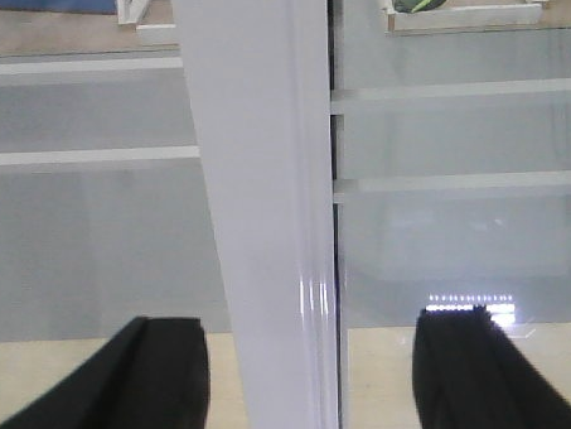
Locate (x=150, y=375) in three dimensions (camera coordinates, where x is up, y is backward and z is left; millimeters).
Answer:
(-24, -96, 20)

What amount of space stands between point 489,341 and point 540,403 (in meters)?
0.01

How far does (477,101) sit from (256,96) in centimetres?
13.5

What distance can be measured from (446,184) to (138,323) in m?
0.34

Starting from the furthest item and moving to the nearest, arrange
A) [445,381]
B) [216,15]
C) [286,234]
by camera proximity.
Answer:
[286,234], [216,15], [445,381]

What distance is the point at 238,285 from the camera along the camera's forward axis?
434mm

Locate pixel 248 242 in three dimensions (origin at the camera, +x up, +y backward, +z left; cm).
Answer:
(-1.8, -40.5, 2.4)

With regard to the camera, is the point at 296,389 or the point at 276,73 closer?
the point at 276,73

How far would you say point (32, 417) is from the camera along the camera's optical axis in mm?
84

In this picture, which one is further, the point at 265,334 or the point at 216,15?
the point at 265,334

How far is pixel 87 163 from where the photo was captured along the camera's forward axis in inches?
16.88

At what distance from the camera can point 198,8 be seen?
29.8 cm

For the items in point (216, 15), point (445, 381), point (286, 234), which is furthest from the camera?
point (286, 234)

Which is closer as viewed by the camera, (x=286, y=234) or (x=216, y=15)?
(x=216, y=15)

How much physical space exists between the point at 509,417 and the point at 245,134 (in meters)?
0.28

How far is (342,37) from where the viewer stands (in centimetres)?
35.1

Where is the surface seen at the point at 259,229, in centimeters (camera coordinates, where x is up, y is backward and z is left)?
(-0.9, -39.7, 1.7)

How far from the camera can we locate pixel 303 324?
1.499ft

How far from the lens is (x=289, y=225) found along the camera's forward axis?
1.290 feet

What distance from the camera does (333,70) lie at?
0.35m

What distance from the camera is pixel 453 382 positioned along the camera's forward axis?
0.09 m

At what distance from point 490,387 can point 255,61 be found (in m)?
0.26

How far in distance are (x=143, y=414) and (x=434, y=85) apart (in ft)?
1.05
